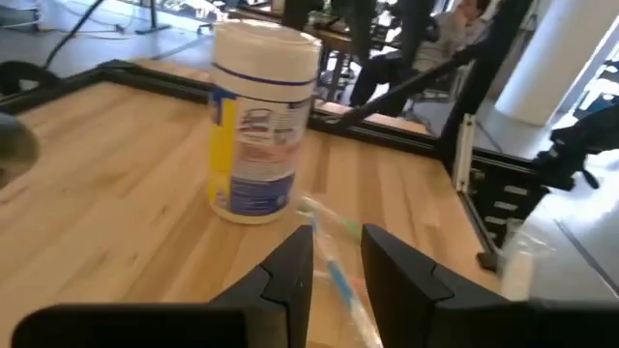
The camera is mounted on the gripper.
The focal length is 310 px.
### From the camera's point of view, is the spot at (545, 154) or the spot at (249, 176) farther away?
the spot at (545, 154)

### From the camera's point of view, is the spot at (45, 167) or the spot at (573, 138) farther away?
the spot at (573, 138)

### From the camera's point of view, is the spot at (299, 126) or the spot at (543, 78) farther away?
the spot at (543, 78)

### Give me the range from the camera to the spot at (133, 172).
42 cm

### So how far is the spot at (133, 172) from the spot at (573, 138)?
77 cm

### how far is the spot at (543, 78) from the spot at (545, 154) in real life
369 cm

